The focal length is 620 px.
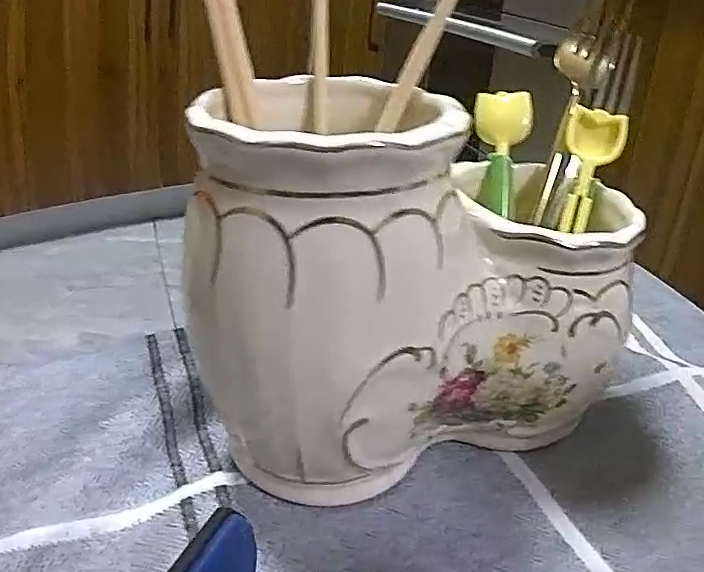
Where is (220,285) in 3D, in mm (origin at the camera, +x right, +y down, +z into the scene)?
(-37, -1, 170)

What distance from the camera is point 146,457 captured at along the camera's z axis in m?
0.226

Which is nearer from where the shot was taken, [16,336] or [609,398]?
[609,398]

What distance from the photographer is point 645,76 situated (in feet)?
1.828

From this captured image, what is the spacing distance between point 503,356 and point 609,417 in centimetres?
9.1

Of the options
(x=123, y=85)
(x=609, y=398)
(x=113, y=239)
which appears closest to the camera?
(x=609, y=398)

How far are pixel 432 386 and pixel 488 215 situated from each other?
59mm

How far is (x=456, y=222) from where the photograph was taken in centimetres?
18.3

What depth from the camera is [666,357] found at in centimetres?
29.6

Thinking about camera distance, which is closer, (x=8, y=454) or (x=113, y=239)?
(x=8, y=454)

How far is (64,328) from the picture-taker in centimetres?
119.9

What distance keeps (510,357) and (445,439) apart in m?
0.055

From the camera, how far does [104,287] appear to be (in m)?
1.339

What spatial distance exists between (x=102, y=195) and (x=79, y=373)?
4.612 feet

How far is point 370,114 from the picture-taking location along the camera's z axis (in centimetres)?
21.0

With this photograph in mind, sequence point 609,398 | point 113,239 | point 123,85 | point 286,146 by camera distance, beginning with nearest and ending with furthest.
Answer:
1. point 286,146
2. point 609,398
3. point 123,85
4. point 113,239

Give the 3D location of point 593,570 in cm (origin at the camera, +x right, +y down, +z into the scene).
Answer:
(8.0, 9.8, 18.4)

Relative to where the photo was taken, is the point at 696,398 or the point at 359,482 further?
the point at 696,398

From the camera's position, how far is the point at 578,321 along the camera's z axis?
20.0 cm

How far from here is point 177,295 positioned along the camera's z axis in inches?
51.84

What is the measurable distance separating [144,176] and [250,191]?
1.521 m

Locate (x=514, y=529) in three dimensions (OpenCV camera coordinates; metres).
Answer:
(0.056, 0.087, 0.203)

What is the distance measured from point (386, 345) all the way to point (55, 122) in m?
1.504
